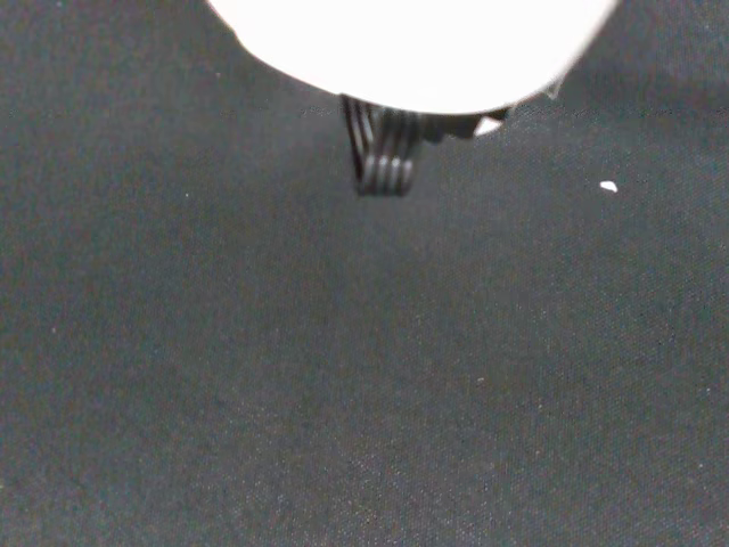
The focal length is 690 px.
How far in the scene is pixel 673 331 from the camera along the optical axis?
168 mm

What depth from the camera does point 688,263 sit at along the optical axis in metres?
0.171

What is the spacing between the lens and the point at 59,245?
182mm

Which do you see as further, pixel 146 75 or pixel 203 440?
pixel 146 75

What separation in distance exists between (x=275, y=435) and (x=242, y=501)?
17 millimetres

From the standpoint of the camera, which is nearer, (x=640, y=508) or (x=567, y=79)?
(x=640, y=508)

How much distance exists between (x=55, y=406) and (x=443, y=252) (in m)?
0.103

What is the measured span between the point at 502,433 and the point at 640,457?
32 mm

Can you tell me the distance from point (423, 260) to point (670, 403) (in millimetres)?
67

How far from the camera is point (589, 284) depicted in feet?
0.562

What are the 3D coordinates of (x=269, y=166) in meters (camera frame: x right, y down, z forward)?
(-0.026, -0.028, 0.183)

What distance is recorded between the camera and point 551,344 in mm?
169

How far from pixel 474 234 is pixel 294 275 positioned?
47 millimetres

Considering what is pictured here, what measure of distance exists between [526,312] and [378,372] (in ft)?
0.128

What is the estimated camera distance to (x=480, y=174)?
0.586ft

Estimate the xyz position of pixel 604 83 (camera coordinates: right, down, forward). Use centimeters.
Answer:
(6.1, -5.0, 18.2)

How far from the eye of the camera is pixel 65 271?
0.180m

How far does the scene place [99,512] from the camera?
0.547 feet

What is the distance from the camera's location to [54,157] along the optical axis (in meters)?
0.187

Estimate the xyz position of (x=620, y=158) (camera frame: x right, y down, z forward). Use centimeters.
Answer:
(6.4, -2.9, 17.7)

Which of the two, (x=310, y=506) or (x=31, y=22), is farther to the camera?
(x=31, y=22)
